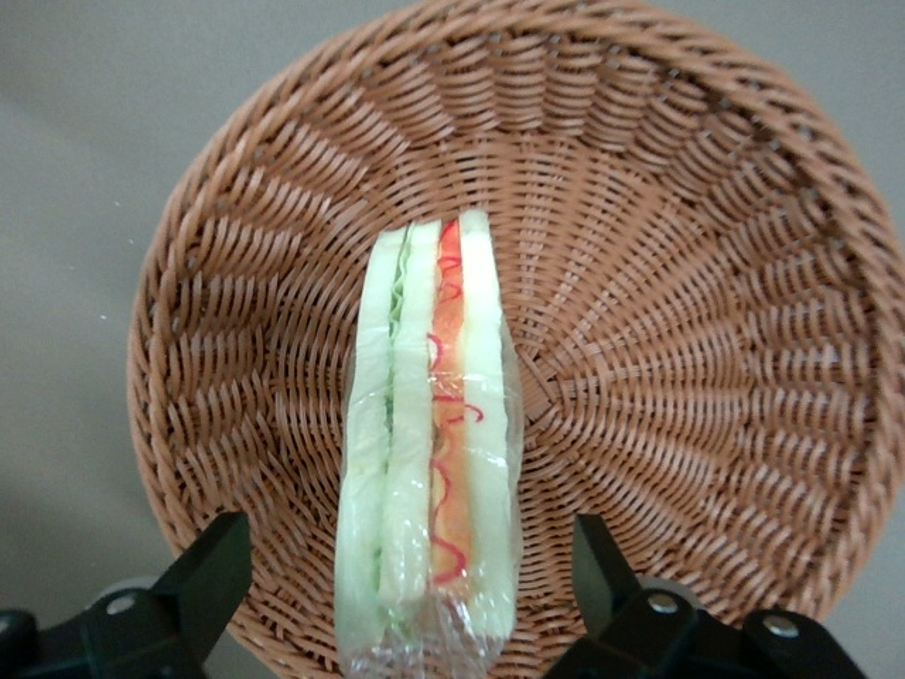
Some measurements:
To center the basket at [679, 282] on the gripper's axis, what sideways and vertical motion is required?
right by 10.9 centimetres, then up by 6.7 centimetres

depth of the basket at [679, 282]
23.7 centimetres

Can you tell me how I should move the hand, sideways, vertically and forward or back, to get to the sandwich at [431, 467]?
right by 0.5 centimetres, then up by 1.9 centimetres, then back by 0.5 centimetres

